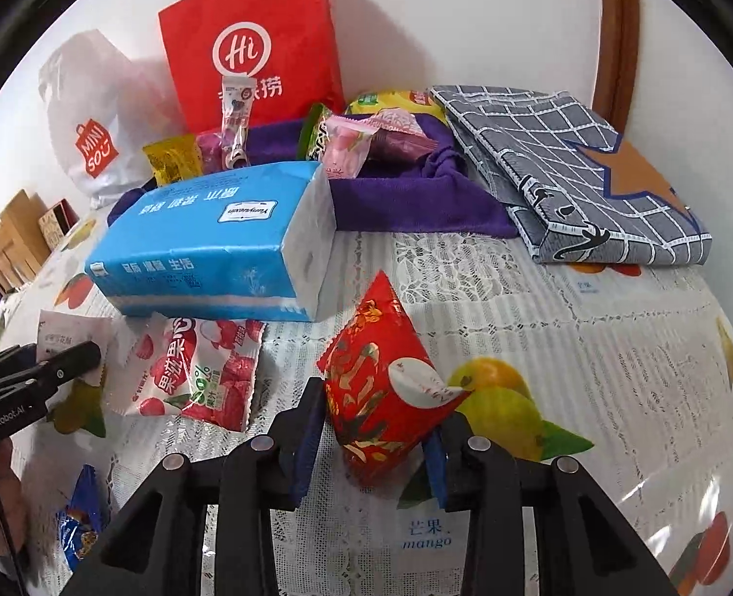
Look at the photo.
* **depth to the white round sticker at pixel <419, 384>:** 75 millimeters.
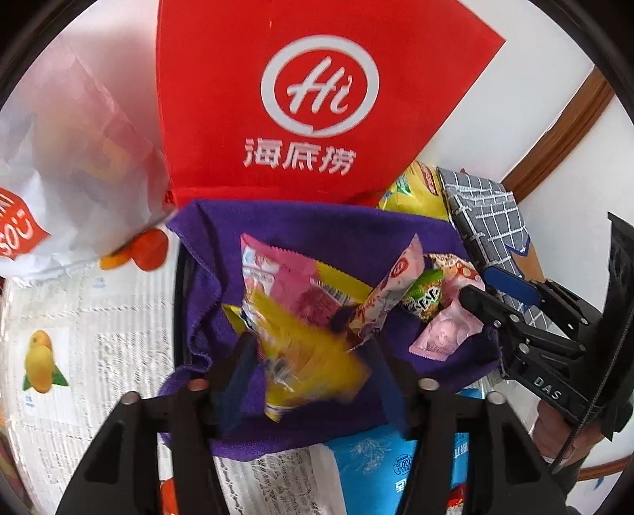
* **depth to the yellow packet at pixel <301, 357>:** 136 millimeters.
